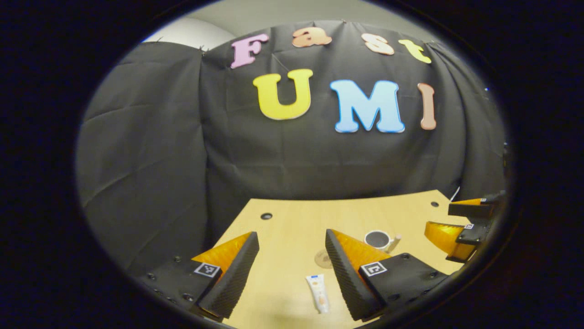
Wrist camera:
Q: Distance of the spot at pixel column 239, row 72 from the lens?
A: around 75.6 centimeters
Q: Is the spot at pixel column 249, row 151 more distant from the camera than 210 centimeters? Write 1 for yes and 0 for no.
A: 0
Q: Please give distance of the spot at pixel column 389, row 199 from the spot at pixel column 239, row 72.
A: around 131.4 centimeters
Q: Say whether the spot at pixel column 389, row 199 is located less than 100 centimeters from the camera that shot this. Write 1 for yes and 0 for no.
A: 1
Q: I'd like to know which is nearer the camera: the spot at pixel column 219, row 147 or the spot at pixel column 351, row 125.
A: the spot at pixel column 351, row 125
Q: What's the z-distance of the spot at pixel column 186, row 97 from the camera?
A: around 71.7 centimeters
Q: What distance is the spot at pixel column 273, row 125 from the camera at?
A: around 82.9 centimeters
